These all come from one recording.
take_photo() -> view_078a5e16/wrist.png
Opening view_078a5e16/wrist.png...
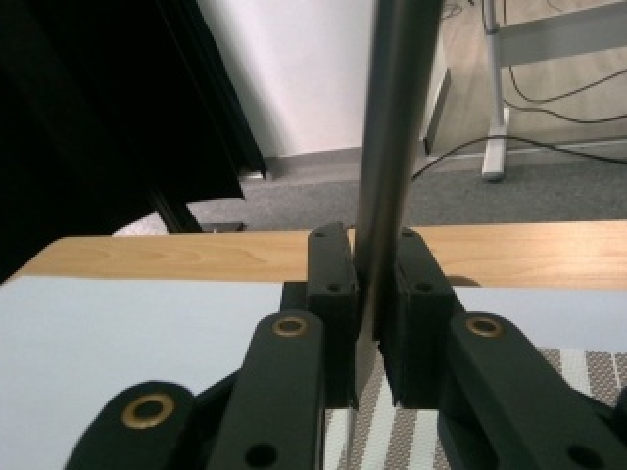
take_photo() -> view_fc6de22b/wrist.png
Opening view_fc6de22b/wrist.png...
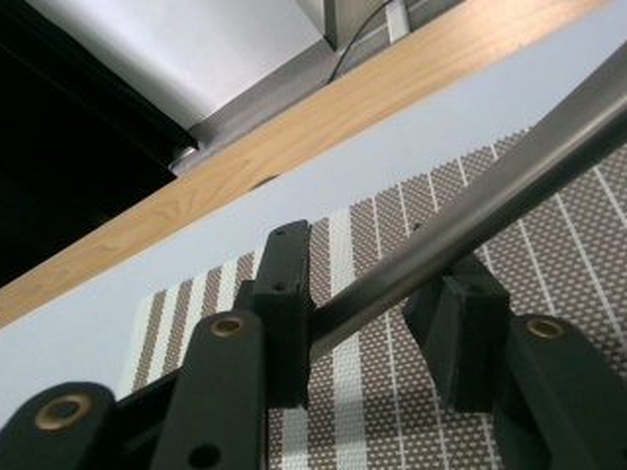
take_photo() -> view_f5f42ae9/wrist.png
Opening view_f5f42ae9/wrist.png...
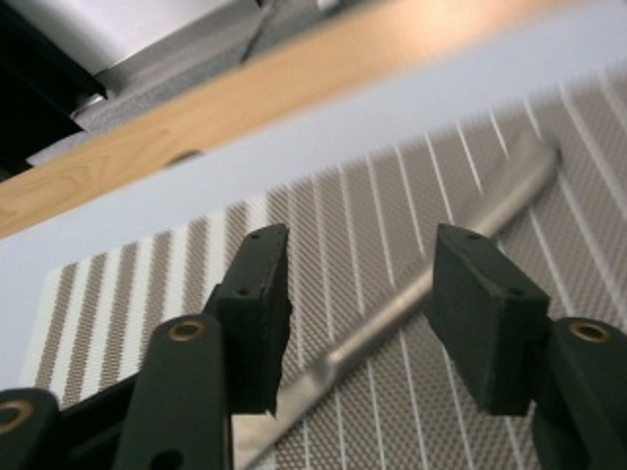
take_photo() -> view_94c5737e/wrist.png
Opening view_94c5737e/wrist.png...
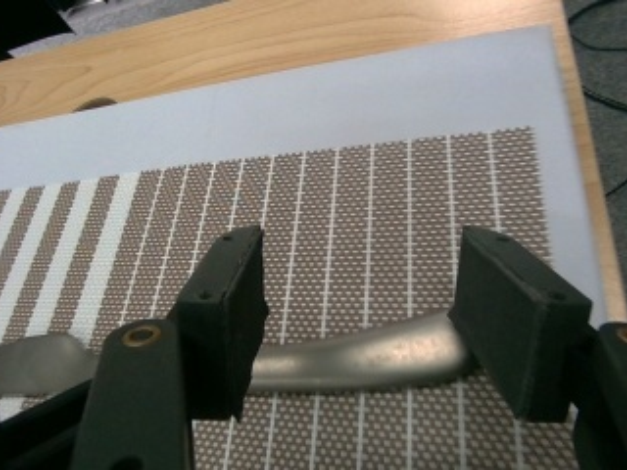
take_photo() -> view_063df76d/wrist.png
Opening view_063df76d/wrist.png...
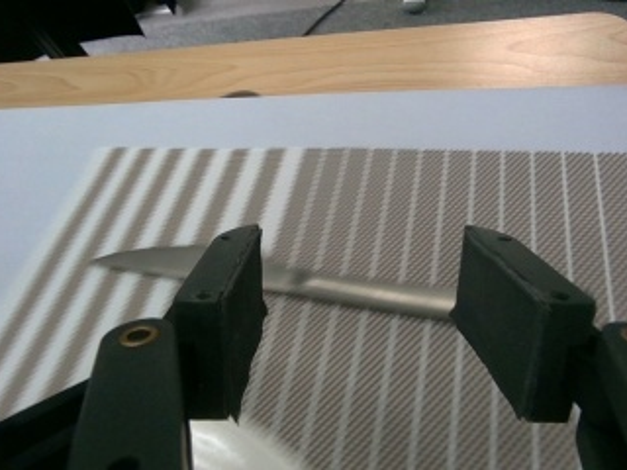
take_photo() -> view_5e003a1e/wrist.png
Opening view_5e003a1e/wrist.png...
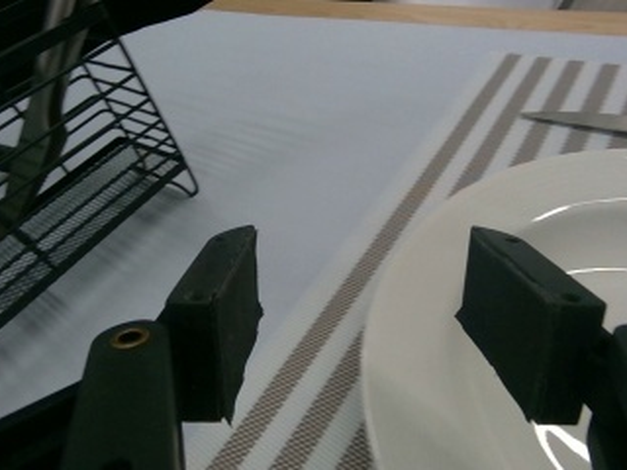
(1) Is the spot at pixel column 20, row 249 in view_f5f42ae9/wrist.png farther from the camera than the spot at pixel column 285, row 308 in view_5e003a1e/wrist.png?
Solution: yep
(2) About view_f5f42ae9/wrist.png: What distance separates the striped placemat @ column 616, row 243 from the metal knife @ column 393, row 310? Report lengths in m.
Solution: 0.072 metres
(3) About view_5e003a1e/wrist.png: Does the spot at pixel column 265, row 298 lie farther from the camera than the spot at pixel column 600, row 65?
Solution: nope
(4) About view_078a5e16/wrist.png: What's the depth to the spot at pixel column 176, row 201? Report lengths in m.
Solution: 1.586 metres
